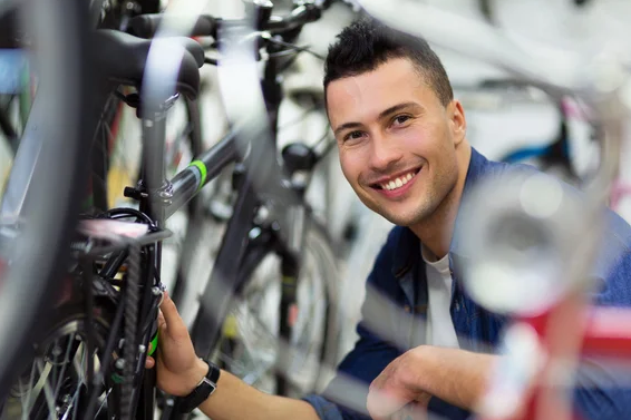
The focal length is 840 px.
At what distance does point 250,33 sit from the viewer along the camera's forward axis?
5.03ft

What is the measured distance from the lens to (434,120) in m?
1.34

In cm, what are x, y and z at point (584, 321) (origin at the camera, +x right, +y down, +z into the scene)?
(24, 10, 76)

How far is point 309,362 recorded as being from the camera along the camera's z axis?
223 cm

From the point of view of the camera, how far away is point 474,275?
27.3 inches

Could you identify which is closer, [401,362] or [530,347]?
[530,347]

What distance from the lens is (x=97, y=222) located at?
0.96 metres

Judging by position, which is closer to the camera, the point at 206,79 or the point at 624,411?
the point at 624,411

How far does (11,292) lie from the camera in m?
0.75

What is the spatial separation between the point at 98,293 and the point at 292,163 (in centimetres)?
97

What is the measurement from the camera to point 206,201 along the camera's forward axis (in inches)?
84.7

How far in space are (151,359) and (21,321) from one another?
46 cm

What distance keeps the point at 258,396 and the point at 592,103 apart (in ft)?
2.99

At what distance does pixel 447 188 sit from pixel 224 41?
0.48 meters

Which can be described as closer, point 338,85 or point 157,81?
point 157,81

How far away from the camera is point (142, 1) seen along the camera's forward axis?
5.60 ft

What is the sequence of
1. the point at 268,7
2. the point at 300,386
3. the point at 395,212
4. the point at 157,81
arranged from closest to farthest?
the point at 157,81 → the point at 395,212 → the point at 268,7 → the point at 300,386

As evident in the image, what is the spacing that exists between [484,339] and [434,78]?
0.43m

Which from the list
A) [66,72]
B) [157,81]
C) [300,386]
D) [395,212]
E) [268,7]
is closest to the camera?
[66,72]

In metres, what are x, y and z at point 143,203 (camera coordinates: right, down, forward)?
(-0.24, -0.01, 1.19)

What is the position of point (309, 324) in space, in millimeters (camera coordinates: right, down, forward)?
(-16, 304, 2234)

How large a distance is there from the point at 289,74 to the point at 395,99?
933 millimetres

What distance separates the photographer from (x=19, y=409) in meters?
1.04
